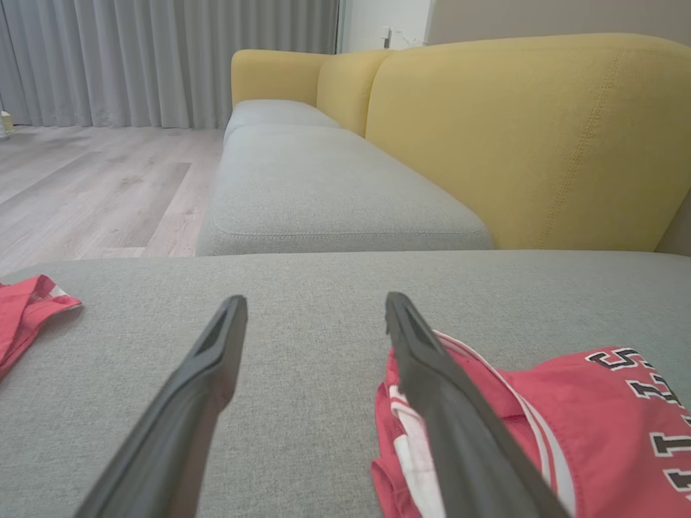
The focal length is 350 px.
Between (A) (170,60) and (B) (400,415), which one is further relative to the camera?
(A) (170,60)

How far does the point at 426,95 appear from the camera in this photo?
107.0 centimetres

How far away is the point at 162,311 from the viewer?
307 mm

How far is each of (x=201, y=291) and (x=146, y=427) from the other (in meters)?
0.306

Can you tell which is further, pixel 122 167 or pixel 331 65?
pixel 331 65

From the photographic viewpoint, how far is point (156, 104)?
3197mm

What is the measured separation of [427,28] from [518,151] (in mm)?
1326

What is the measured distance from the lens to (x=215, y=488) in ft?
0.586

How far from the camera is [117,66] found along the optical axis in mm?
2992

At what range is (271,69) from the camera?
2.551 meters

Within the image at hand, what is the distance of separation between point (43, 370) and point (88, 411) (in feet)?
0.213

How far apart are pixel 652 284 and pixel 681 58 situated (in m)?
0.404

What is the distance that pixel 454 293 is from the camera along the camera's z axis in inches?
14.68

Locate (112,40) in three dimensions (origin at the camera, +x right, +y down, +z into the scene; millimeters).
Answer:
(-2028, -1920, 2897)

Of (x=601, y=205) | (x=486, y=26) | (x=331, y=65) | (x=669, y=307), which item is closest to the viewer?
(x=669, y=307)

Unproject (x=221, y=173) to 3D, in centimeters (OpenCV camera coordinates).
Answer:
(-31.2, -21.5, 86.7)

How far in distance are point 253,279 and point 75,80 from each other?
3.825 metres

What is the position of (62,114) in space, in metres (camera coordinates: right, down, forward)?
(-2.620, -1.360, 3.021)

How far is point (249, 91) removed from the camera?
2600 millimetres

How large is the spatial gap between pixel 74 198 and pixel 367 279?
172.3cm

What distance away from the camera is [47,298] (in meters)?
0.291

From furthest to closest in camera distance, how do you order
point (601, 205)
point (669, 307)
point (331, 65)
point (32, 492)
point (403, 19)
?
point (331, 65) → point (403, 19) → point (601, 205) → point (669, 307) → point (32, 492)

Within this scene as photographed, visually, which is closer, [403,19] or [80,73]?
[403,19]
